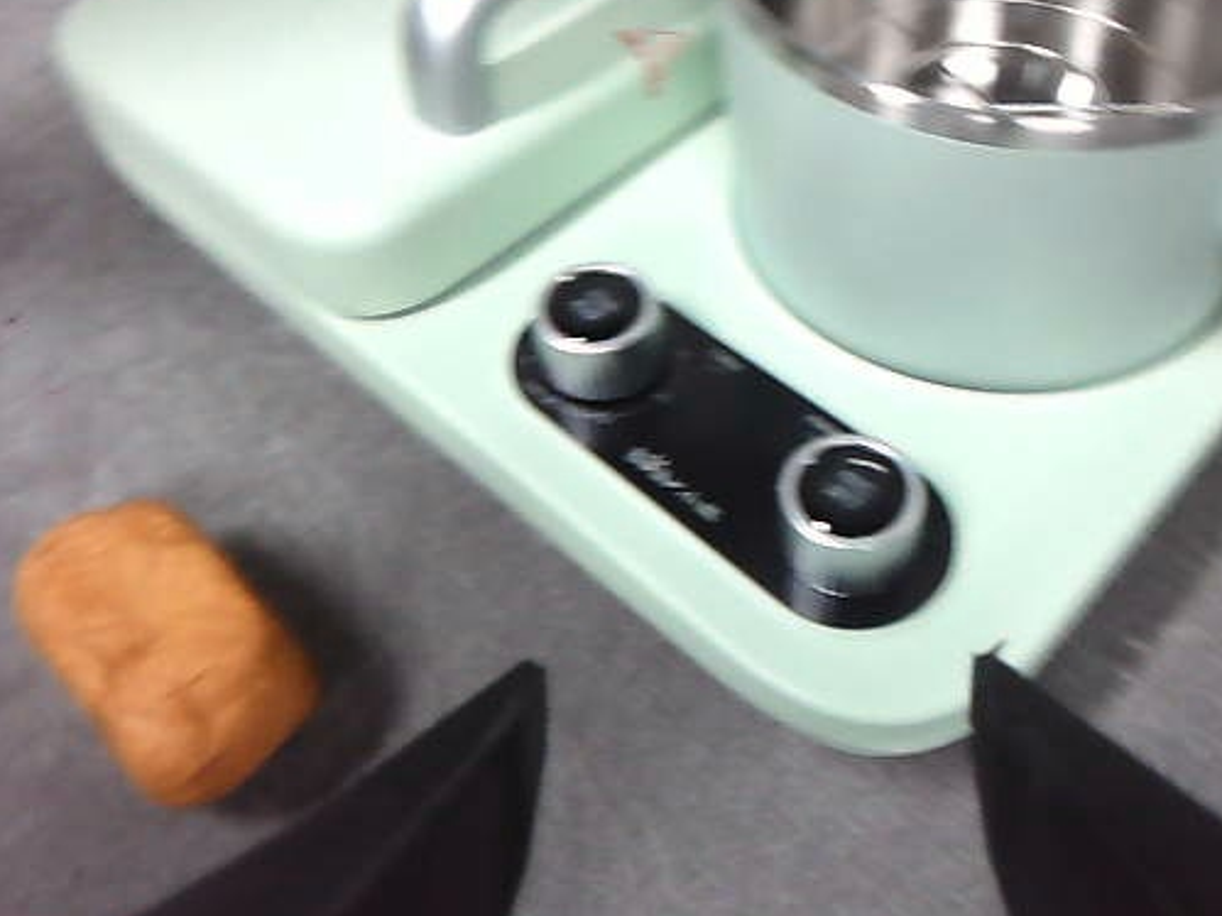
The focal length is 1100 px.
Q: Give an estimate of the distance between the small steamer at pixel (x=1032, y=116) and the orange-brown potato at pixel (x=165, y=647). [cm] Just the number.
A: 22.9
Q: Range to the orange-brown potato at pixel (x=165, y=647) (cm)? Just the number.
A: 26.0
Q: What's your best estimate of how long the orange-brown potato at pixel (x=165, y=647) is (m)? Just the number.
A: 0.082
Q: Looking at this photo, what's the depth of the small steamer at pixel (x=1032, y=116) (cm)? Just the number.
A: 22.7
